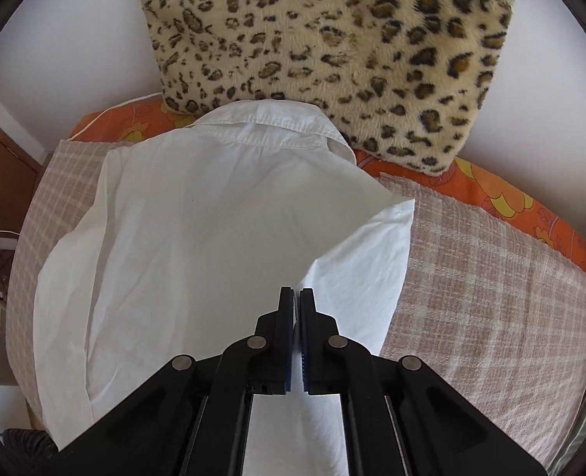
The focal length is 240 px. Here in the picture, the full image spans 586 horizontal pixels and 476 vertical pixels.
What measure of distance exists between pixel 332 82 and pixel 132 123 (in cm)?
30.6

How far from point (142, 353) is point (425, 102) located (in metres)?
0.330

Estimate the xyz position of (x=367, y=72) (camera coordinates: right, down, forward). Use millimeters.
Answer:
(63, -142, 161)

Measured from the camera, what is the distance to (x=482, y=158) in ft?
0.724

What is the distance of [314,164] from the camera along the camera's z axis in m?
0.188

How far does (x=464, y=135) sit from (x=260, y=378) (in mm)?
241

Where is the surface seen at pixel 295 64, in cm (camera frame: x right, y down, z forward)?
(0.2, -15.7, 17.5)

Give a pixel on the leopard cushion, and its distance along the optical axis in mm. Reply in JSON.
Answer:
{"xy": [331, 49], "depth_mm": 155}

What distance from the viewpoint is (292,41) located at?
15.6 cm

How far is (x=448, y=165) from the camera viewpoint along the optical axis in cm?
19.5

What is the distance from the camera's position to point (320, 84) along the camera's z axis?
18.4 centimetres

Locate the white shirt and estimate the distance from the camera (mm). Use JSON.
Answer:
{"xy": [199, 230], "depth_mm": 187}

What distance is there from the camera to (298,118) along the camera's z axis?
0.653ft

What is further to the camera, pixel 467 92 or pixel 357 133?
pixel 357 133

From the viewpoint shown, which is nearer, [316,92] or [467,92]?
[467,92]

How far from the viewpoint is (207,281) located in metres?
0.179

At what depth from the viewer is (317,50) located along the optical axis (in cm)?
15.9

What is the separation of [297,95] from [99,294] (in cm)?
28.2
